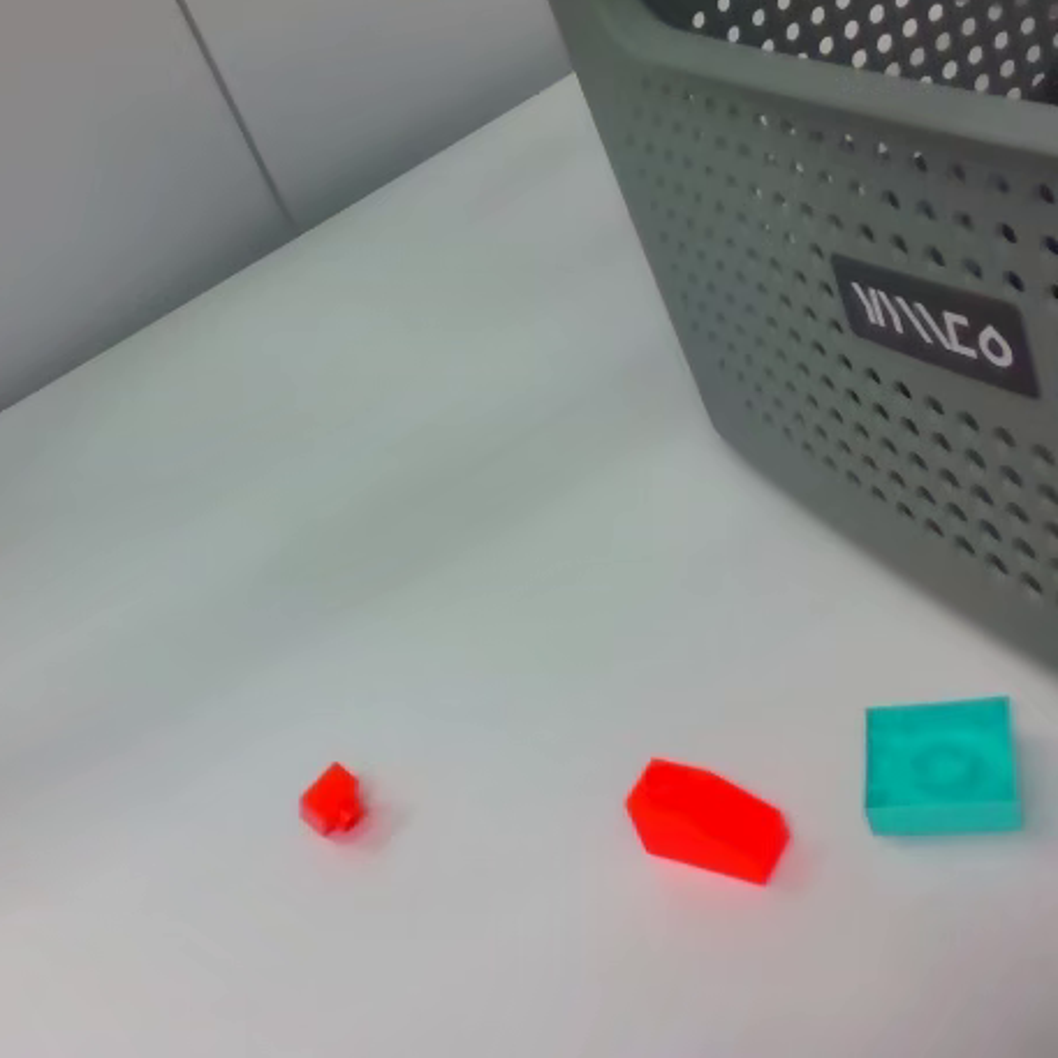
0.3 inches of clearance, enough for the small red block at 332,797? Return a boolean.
false
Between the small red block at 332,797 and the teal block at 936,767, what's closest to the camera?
The teal block is the nearer one.
